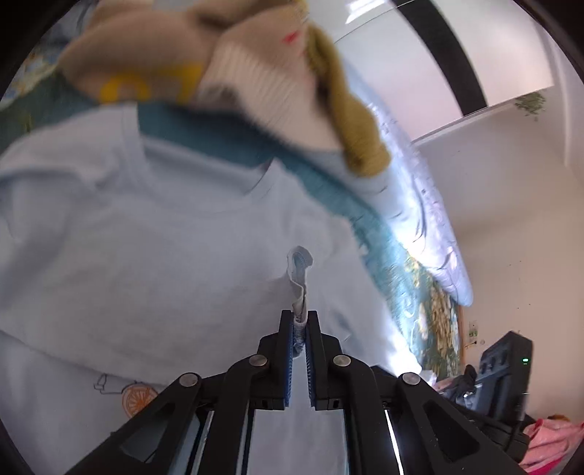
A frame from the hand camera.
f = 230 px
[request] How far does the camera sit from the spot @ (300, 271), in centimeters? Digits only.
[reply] 16.0
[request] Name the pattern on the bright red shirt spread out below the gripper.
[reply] The shirt is pale grey or white, not bright red, and looks mostly plain.
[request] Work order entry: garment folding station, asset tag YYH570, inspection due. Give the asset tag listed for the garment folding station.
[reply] The asset tag listed for the garment folding station is YYH570.
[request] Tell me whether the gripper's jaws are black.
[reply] Yes, they are black.
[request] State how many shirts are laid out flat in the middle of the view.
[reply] One
